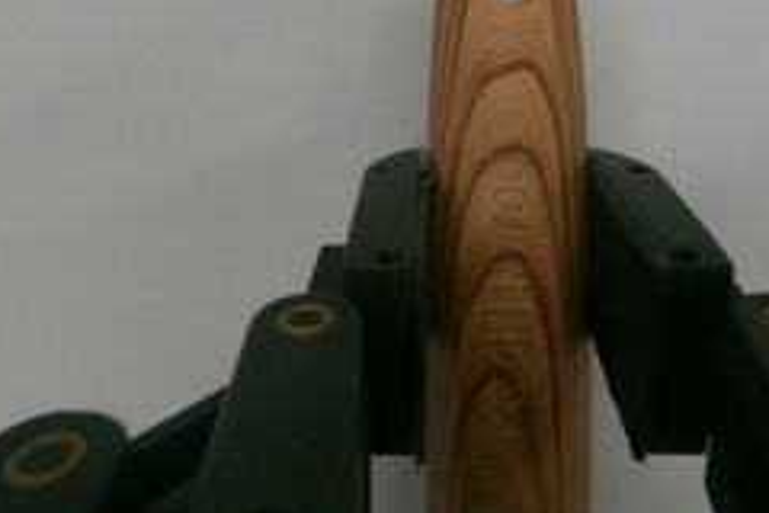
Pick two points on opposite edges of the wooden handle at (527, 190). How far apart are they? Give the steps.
True size ~ 2.0 cm
Edge pixels: (434, 190), (584, 190)
Apparent size = 584 - 434 = 150 px
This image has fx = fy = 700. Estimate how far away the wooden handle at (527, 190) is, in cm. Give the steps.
Distance from the camera = focal length * true size / apparent size = 700 * 2.0 / 150 = 9.3 cm
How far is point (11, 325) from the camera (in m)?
0.12
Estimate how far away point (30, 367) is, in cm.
11.7
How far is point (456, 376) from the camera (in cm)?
8.8
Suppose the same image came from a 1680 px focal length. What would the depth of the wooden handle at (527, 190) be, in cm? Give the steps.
Distance from the camera = focal length * true size / apparent size = 1680 * 2.0 / 150 = 22.4 cm
